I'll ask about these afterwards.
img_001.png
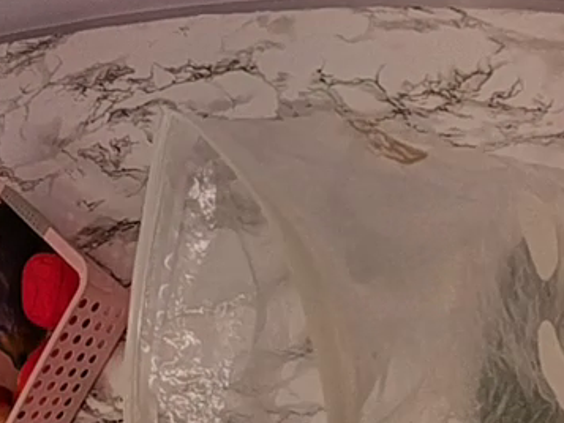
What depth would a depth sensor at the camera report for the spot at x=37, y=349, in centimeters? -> 41.8 centimetres
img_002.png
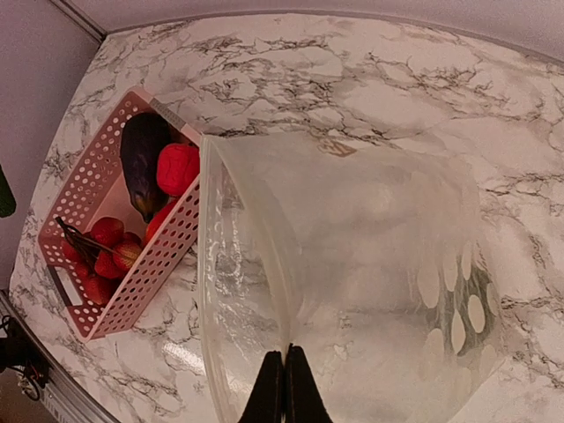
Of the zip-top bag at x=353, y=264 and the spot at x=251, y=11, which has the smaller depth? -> the zip-top bag at x=353, y=264
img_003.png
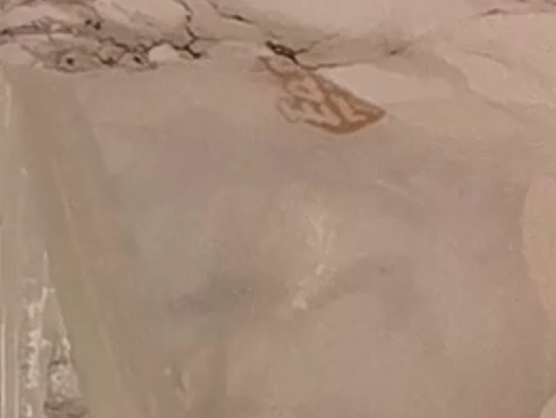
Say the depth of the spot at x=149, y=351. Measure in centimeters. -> 28.0 centimetres
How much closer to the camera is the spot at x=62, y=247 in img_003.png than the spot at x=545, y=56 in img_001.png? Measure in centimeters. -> 9.9 centimetres
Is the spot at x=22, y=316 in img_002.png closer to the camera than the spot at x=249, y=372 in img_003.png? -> no
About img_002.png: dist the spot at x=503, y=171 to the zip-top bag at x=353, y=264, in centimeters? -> 21.1 centimetres
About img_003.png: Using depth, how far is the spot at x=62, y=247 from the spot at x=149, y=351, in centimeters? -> 5.8 centimetres
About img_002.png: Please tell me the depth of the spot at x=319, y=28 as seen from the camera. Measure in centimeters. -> 39.8 centimetres
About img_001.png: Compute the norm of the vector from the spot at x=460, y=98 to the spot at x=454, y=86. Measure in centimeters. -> 1.3 centimetres
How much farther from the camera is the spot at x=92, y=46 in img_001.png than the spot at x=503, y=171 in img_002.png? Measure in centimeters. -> 30.8 centimetres
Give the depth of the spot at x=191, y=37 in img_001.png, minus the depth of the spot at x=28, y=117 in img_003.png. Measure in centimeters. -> 21.5 centimetres
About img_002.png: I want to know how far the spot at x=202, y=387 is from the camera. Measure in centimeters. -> 32.8 centimetres
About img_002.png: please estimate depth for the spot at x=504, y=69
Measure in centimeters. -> 29.6 centimetres
